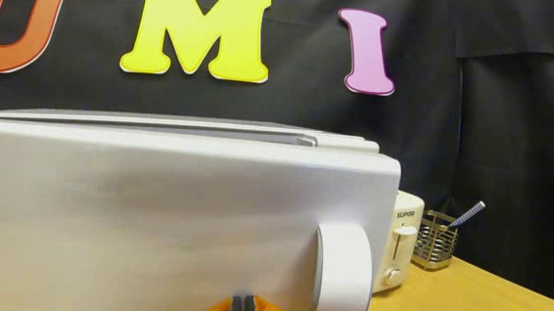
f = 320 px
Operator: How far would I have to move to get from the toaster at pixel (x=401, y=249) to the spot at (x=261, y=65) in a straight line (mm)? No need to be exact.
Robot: about 560 mm
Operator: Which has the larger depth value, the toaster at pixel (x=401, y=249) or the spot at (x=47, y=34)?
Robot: the spot at (x=47, y=34)
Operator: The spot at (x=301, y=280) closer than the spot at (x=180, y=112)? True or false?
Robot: true
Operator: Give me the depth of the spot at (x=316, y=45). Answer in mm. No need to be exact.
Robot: about 756 mm
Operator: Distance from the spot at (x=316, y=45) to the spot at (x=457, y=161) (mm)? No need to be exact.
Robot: about 650 mm
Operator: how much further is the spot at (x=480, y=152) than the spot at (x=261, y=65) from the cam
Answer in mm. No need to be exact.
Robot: about 156 mm
